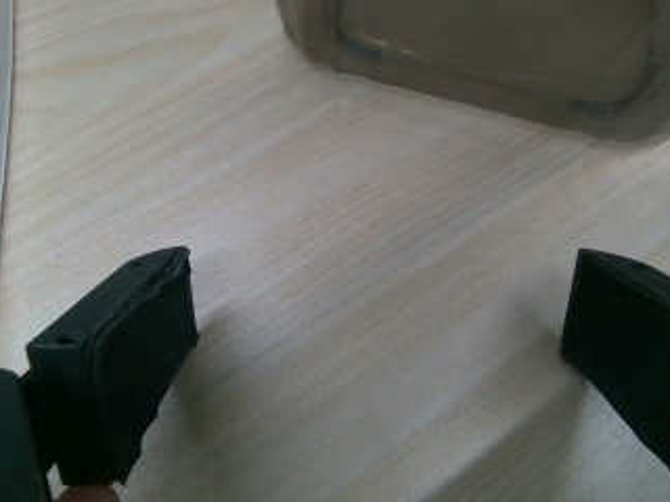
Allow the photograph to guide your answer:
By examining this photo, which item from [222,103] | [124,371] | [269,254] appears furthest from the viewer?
[222,103]

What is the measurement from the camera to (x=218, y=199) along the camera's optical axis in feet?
0.402

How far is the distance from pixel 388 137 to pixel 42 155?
9.9cm

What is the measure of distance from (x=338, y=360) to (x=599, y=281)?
5.6 cm

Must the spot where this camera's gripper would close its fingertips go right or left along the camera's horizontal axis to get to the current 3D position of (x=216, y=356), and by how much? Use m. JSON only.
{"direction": "left", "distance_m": 0.038}

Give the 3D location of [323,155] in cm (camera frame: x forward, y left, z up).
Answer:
(12.9, 0.3, 2.7)

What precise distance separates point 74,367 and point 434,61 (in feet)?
0.428

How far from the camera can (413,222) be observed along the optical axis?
0.391ft

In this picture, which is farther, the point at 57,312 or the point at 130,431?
the point at 57,312

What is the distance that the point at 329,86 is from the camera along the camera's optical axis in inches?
5.54

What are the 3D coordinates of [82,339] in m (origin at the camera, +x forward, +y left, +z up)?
(0.059, 0.033, -0.012)

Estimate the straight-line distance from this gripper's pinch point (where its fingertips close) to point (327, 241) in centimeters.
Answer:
1.6

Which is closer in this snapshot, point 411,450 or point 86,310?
point 86,310

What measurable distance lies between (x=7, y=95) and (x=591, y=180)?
0.573ft

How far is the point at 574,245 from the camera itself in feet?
0.382

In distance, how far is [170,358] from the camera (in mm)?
80

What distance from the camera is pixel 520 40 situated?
0.480 feet

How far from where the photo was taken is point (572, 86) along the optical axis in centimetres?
13.7

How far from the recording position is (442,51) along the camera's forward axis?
0.474 ft

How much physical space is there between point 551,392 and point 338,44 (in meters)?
0.118

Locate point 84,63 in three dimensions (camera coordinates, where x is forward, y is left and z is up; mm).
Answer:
(146, 80, 60)

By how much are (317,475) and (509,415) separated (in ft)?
0.142

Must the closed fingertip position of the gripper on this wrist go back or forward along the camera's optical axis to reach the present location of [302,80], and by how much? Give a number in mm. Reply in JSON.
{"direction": "forward", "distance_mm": 29}

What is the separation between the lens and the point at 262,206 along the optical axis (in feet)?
0.399

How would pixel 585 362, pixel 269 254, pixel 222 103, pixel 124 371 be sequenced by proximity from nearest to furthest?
pixel 124 371 → pixel 585 362 → pixel 269 254 → pixel 222 103

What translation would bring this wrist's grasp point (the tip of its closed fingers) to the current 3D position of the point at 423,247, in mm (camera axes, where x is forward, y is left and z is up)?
(3, -12, 8)
